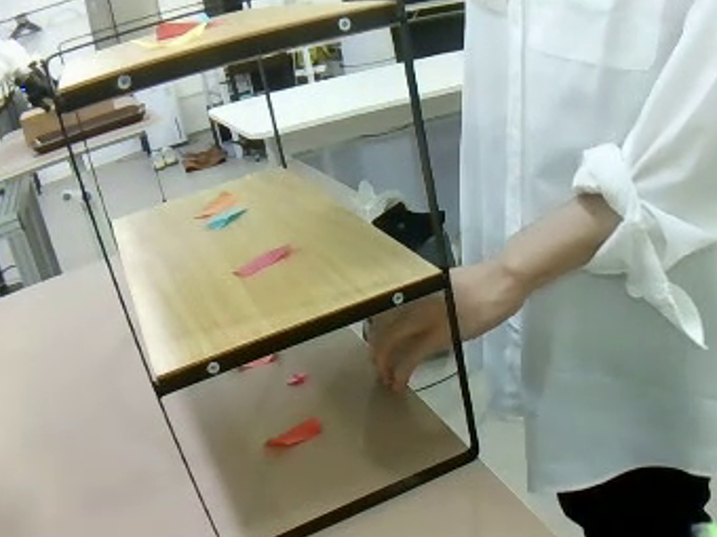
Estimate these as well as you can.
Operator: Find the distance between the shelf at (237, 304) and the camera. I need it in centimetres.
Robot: 52.8
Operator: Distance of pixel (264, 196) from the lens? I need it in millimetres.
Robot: 761
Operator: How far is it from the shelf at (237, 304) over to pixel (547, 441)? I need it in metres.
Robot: 0.382
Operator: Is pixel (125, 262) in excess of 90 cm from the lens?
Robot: No.
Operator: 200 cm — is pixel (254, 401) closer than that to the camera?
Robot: Yes.
